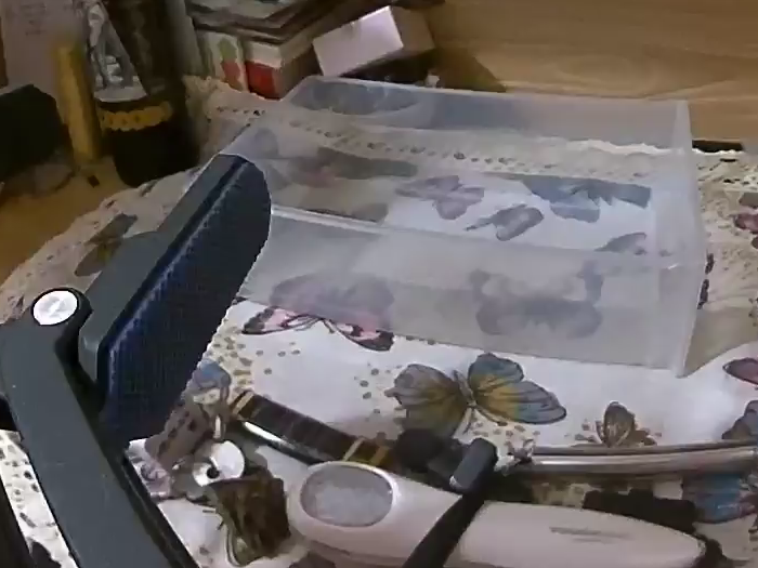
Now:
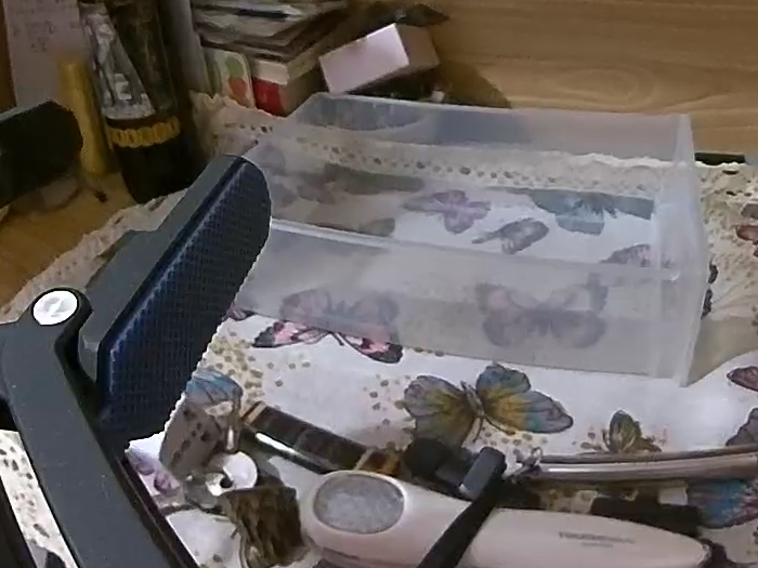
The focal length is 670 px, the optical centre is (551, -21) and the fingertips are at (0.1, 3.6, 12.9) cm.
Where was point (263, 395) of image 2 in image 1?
[252, 383]
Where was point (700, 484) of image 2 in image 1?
[695, 478]
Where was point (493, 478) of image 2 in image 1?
[484, 471]
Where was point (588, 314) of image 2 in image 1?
[584, 303]
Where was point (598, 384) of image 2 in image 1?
[593, 375]
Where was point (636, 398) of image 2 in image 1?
[631, 389]
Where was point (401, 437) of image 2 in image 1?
[391, 428]
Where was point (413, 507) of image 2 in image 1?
[403, 500]
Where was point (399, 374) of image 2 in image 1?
[389, 363]
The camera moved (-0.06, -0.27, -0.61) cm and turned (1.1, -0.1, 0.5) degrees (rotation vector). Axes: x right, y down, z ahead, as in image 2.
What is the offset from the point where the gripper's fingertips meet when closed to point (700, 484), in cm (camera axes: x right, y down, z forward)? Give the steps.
Match in image 1: (695, 478)
Lens distortion: too large to triangulate
Depth by eye ≈ 21.9 cm
Right of the camera ≈ 6.3 cm
Down from the camera ≈ 21.4 cm
Offset = (right, down, depth) - fingertips = (6.3, 21.4, 21.9) - (0.1, 3.6, 12.9) = (6.2, 17.8, 9.0) cm
Would the fingertips close on that exact spot? no
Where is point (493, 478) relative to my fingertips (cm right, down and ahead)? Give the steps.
Match in image 1: (484, 471)
Lens distortion: too large to triangulate
Depth by eye ≈ 20.7 cm
Right of the camera ≈ -2.3 cm
Down from the camera ≈ 19.5 cm
Offset = (right, down, depth) - fingertips = (-2.3, 19.5, 20.7) - (0.1, 3.6, 12.9) = (-2.4, 15.9, 7.8) cm
Would the fingertips close on that exact spot? no
